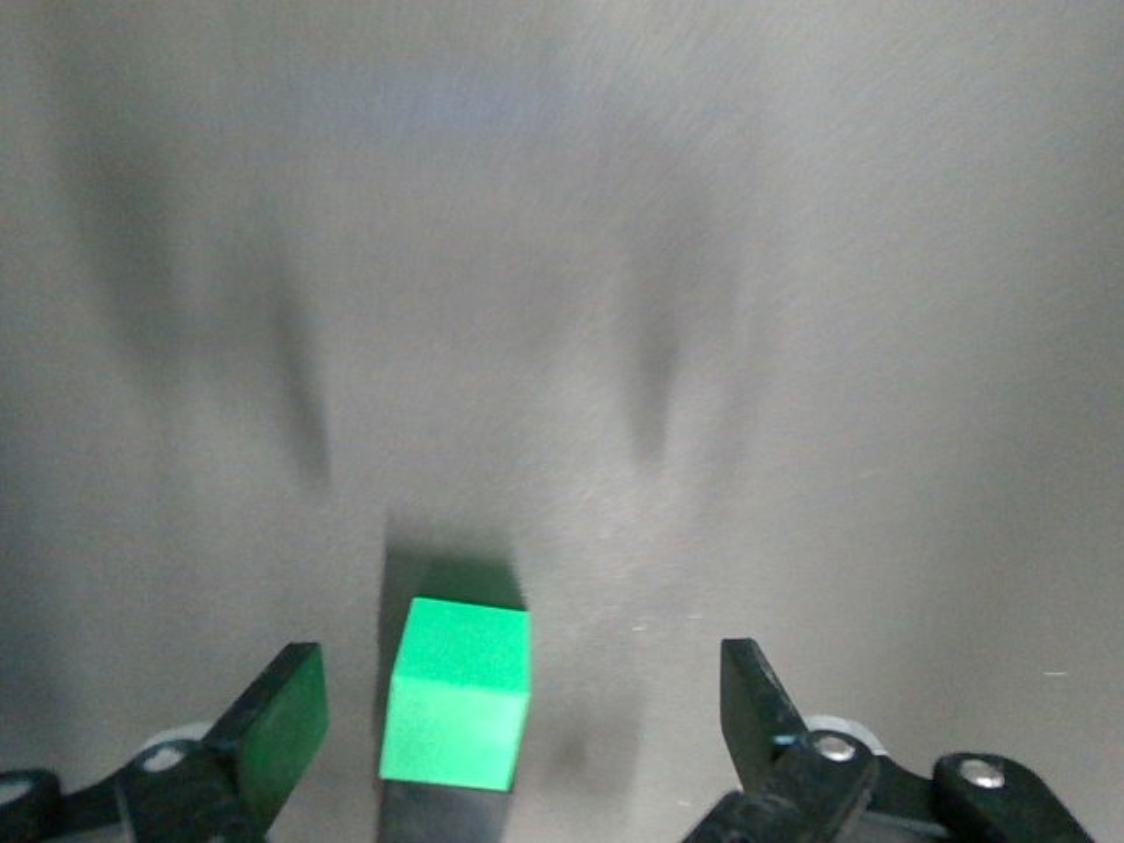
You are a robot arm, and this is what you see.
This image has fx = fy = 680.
Does the width of the green cube exceed 2 cm? Answer: yes
What does the green cube measure lengthwise? Use cm. Roughly is fine. Answer: 5
What's the distance to the green cube from the camera position? Use cm. Roughly is fine. Answer: 17
